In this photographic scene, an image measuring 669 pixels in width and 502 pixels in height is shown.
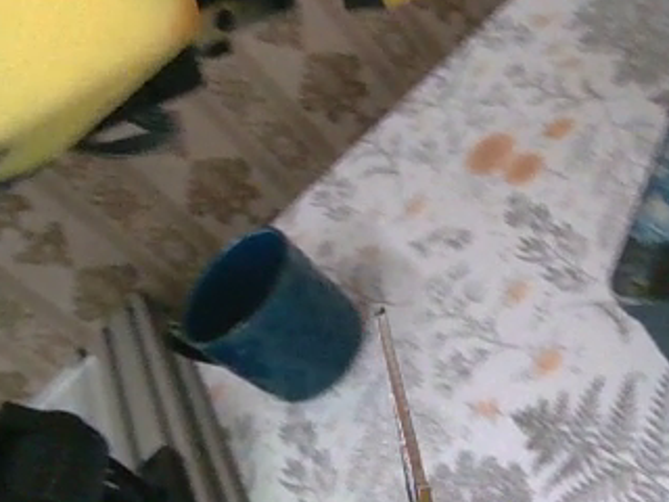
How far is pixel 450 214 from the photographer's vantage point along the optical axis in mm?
569

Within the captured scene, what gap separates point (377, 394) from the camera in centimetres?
50.8

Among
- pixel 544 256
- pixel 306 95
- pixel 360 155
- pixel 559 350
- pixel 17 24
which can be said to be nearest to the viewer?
pixel 17 24

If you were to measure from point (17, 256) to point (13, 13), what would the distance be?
669 millimetres

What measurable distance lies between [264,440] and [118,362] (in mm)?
236

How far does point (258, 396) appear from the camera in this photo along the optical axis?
1.910 feet

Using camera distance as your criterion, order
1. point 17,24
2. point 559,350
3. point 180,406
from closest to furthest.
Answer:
point 17,24 < point 559,350 < point 180,406

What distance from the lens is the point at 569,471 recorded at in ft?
1.275

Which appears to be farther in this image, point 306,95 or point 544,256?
point 306,95

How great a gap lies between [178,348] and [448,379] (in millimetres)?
197

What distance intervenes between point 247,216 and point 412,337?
1.050 ft

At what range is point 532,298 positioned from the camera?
47.3cm

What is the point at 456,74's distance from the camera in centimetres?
67.9

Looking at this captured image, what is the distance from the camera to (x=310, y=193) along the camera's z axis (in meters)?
0.708

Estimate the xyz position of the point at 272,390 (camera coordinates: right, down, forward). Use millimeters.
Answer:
(-39, 90, 537)

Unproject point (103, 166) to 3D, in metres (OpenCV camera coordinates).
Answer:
(-0.196, -0.073, 0.729)

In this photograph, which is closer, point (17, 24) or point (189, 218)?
point (17, 24)

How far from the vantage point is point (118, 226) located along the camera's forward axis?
0.757 m

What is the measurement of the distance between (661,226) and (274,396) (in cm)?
29.1

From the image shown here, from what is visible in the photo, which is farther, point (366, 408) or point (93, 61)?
point (366, 408)

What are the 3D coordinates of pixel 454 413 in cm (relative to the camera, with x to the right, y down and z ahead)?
(6.8, 9.2, 45.8)

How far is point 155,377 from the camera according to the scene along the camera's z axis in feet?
2.235

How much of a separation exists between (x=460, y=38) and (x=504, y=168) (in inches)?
10.72
